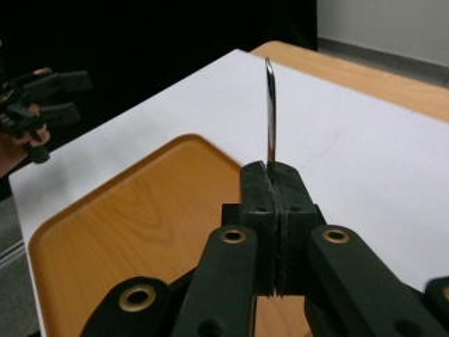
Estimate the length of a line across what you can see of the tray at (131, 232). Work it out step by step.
Physical size ≈ 26.6 cm
Opposite edges: (38, 297), (238, 167)
Apparent size = sqrt((238 - 38)^2 + (297 - 167)^2) = 239 px
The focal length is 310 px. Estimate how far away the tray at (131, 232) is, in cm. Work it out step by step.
Depth = focal length * physical size / apparent size = 310 * 26.6 / 239 = 34.5 cm
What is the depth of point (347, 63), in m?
0.552
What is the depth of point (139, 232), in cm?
36.0
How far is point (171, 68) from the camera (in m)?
1.204
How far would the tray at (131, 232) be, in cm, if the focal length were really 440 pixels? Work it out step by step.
Depth = focal length * physical size / apparent size = 440 * 26.6 / 239 = 49.0 cm
